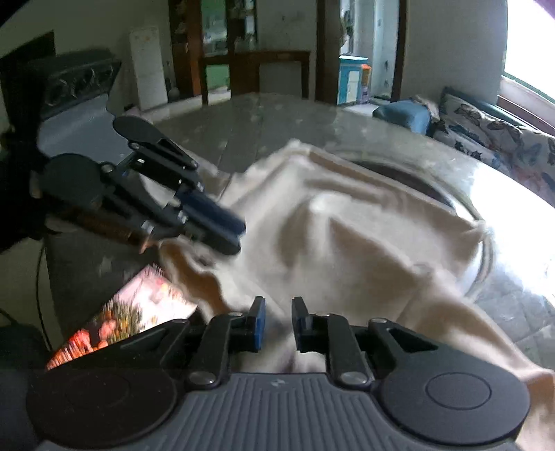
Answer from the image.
Operator: the spot at column 362, row 46 further than 2000 millimetres from cam
Robot: yes
Operator: Is the cream garment located at column 347, row 236 in front of the colourful printed booklet located at column 128, row 312, as seen from the camera?
Robot: no
Operator: How much farther than the spot at column 131, row 209 is the spot at column 322, row 25 from the camera?
Robot: About 1568 millimetres.
